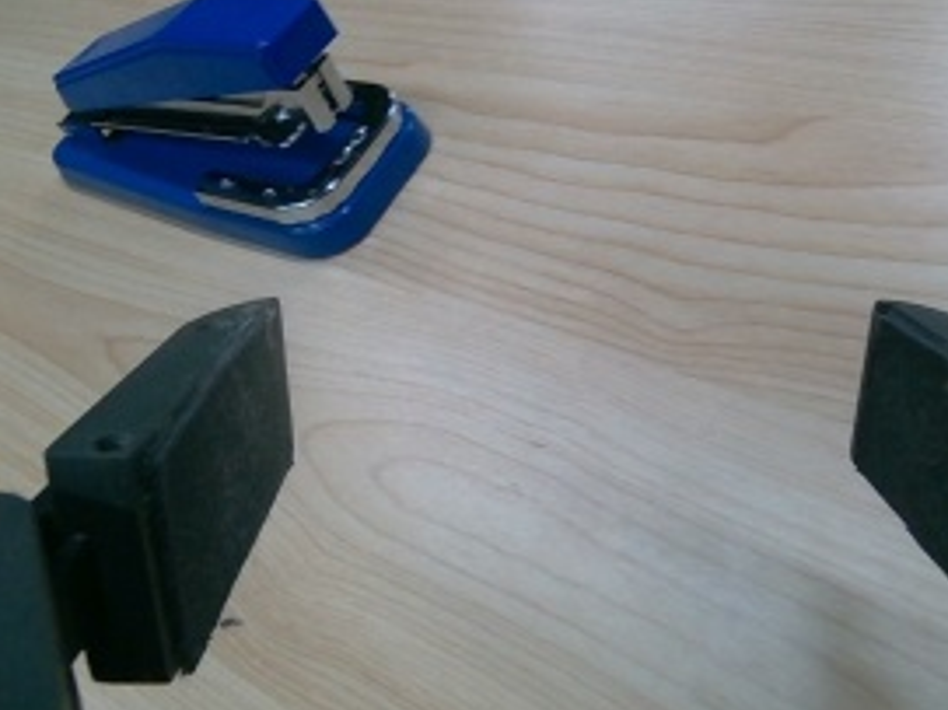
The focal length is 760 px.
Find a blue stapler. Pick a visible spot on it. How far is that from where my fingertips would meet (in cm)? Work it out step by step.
Where the fingertips would meet: at (572, 348), depth ≈ 11.2 cm
Blue stapler: at (222, 131), depth ≈ 21.5 cm
Forward = object depth - fingertip depth = 21.5 - 11.2 = 10.3 cm
Right of the fingertips ≈ -9.1 cm
Down from the fingertips ≈ -5.5 cm
Total distance = sqrt(forward^2 + right^2 + down^2) = sqrt(10.3^2 + (-9.1)^2 + (-5.5)^2) = 14.8 cm
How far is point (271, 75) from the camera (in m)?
0.18
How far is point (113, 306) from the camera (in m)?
0.22
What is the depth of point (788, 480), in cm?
13.9
